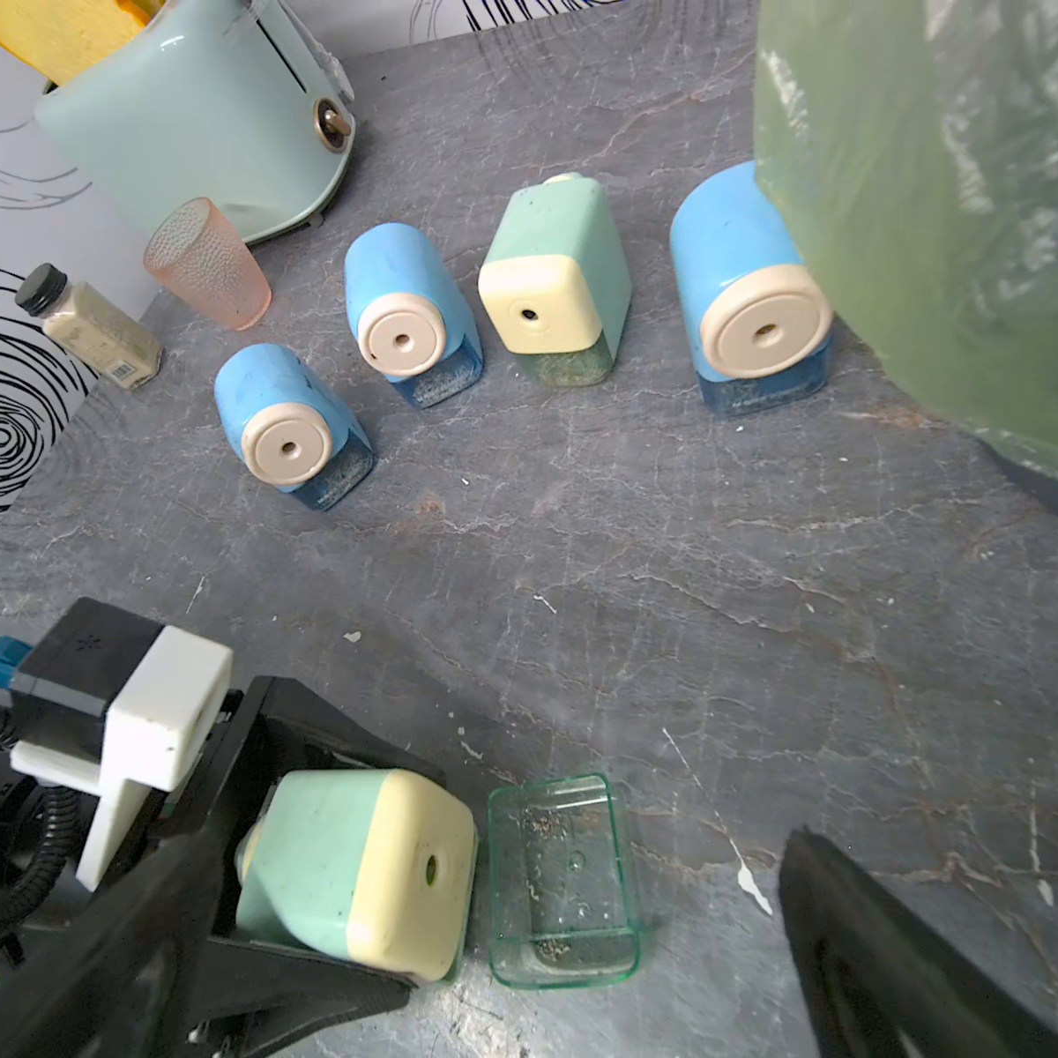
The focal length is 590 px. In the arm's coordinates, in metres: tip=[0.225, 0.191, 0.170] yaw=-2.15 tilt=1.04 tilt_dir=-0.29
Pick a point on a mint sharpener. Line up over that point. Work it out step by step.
Mint sharpener: pixel (347, 861)
Where the gripper would land: (689, 874)
Gap right in the picture ≈ -0.092 m
Gap up in the picture ≈ 0.002 m
Picture right, in the arm's axes = (cos(yaw), sin(yaw)) = (cos(-2.15), sin(-2.15)) = (-0.547, -0.837)
Picture up, in the arm's axes = (-sin(yaw), cos(yaw)) = (0.837, -0.547)
Move = gap right × picture right + gap up × picture up = -0.092 × (-0.547, -0.837) + 0.002 × (0.837, -0.547) = (0.052, 0.076) m
New position = tip + move = (0.225, 0.191) + (0.052, 0.076) = (0.277, 0.267) m
Length of the move = √(0.052² + 0.076²) = 0.092 m
Already lined up (within 0.02 m)? 0.092 ≥ 0.02, so no
